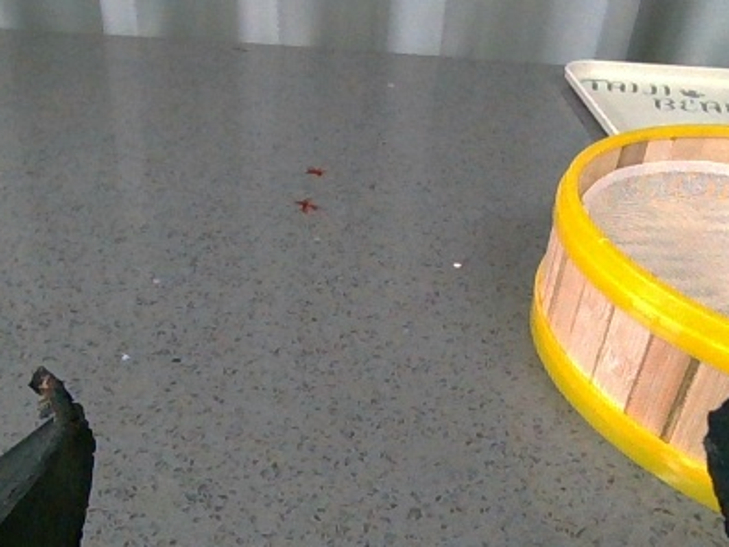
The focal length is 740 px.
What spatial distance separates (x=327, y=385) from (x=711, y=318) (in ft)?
0.45

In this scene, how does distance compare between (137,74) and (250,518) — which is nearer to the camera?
(250,518)

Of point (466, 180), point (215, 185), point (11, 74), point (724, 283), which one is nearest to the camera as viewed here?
point (724, 283)

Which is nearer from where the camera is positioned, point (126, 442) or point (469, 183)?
point (126, 442)

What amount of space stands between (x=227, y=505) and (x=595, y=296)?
0.15 metres

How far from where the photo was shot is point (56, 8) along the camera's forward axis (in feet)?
2.34

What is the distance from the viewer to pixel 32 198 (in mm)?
405

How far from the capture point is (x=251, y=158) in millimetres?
476

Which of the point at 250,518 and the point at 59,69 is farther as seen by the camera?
the point at 59,69

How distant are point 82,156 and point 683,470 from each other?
0.38 metres

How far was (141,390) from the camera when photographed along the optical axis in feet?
0.91

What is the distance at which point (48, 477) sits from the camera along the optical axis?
8.2 cm

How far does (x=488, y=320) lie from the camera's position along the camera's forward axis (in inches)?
13.21

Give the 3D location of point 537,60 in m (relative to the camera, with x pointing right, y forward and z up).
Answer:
(0.167, 0.721, 0.206)

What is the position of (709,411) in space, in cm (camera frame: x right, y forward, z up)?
(11.0, 24.0, -4.4)

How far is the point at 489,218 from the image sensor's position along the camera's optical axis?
1.394 feet

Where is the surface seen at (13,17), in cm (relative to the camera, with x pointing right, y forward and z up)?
(-34.5, 70.5, 25.1)

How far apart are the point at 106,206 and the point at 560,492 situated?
284 mm

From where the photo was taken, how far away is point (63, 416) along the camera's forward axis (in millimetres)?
91

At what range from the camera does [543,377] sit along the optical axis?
303mm

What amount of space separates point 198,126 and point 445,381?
0.31 meters

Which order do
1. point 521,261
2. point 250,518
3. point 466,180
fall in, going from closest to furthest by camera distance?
point 250,518
point 521,261
point 466,180

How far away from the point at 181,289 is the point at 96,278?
0.04 m
